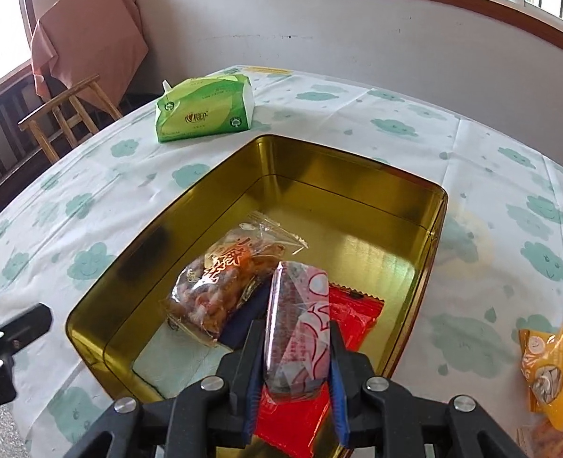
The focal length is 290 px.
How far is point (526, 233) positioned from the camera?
0.728ft

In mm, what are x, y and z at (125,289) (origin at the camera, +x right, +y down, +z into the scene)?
(-111, 41, 182)

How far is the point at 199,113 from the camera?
352 mm

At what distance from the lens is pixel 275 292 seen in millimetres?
109

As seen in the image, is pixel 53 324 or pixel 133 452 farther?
pixel 53 324

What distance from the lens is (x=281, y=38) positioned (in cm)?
118.4

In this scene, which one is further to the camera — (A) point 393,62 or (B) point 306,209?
(A) point 393,62

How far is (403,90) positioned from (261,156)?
1.02 meters

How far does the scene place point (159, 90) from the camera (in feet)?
6.58

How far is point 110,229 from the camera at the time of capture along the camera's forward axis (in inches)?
10.52

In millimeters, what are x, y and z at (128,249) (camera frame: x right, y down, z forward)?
(-104, 12, 176)

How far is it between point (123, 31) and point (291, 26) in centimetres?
137.2

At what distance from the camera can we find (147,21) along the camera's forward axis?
1589 millimetres

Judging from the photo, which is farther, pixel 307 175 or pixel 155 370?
pixel 307 175

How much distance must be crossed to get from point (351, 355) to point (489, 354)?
0.14 metres

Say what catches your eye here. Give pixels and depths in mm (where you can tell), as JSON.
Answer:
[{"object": "pink-and-white wrapped snack", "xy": [297, 326], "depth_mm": 98}, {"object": "orange bag", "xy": [549, 364]}, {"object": "green tissue pack", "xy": [205, 114], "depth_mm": 352}, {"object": "pale green packet", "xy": [172, 359], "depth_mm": 153}, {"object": "red packet", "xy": [300, 425], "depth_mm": 128}]

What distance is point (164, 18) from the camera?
4.899 feet

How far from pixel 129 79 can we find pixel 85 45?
1.577 ft
